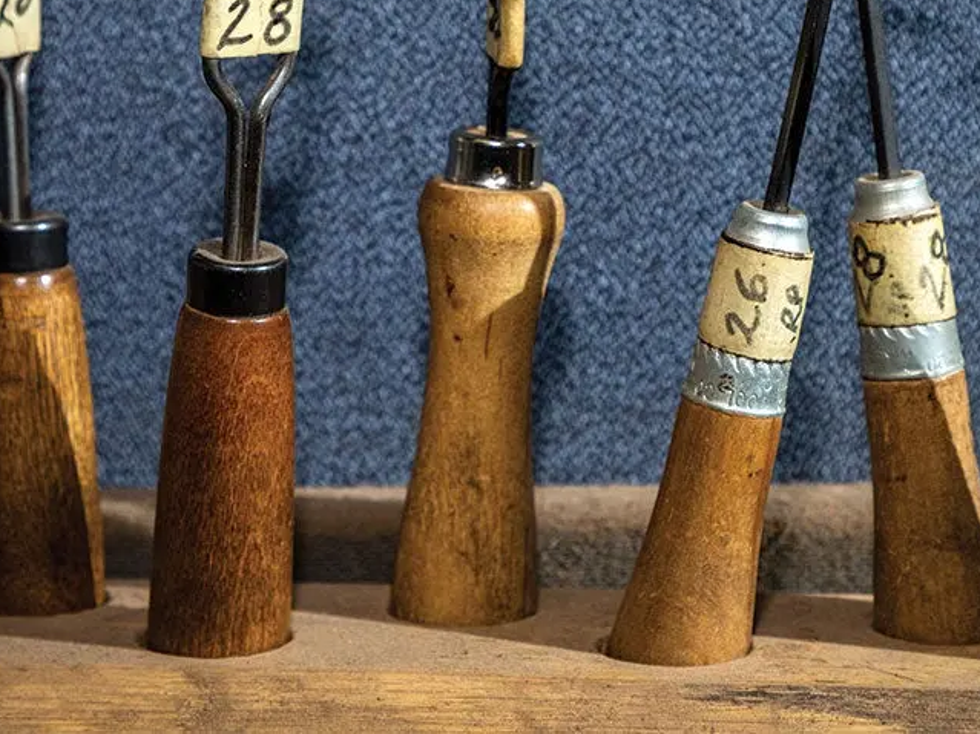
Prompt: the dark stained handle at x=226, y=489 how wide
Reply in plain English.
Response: About 3.3 cm, judging by the image.

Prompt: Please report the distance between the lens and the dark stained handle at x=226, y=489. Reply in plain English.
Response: About 63.3 cm from the camera.

